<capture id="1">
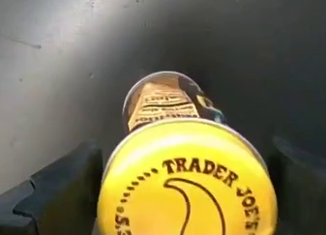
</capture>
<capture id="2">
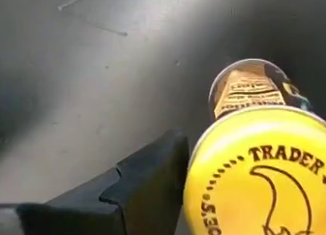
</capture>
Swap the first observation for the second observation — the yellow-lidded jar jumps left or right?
right

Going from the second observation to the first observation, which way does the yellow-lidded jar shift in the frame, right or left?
left

